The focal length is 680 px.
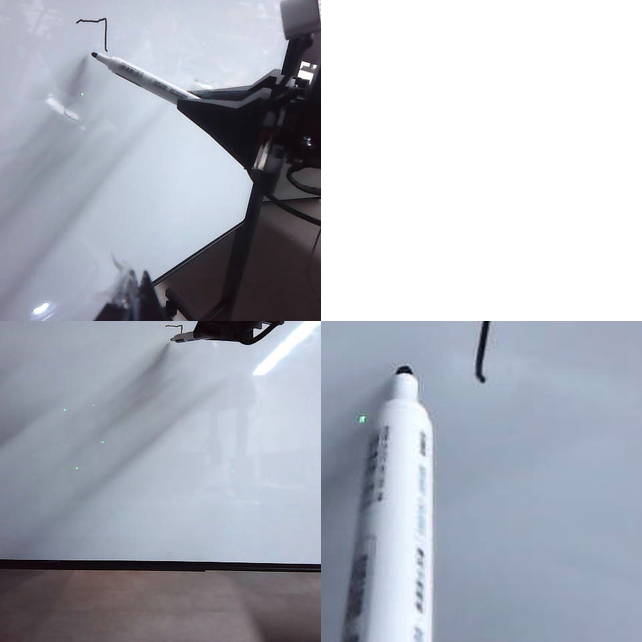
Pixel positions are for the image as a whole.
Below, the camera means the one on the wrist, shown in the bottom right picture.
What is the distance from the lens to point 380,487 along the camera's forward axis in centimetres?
13.2

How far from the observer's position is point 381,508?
0.421 feet

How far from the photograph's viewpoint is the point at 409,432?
5.70 inches

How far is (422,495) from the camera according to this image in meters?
0.135

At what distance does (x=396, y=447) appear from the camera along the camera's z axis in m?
0.141
